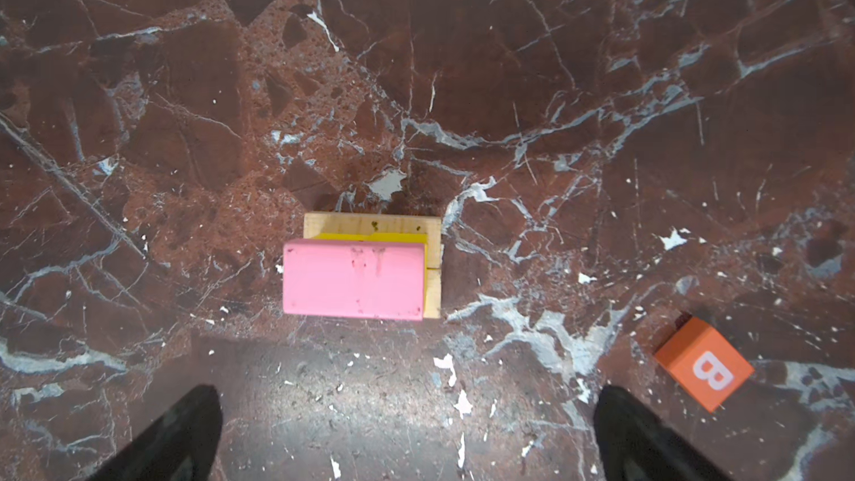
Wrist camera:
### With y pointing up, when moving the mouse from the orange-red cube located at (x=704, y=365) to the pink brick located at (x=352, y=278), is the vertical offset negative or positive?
Positive.

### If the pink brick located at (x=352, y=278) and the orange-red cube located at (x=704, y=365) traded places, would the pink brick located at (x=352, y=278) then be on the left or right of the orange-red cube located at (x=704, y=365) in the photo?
Right.

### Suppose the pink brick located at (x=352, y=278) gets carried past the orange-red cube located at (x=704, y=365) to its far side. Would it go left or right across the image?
Right.

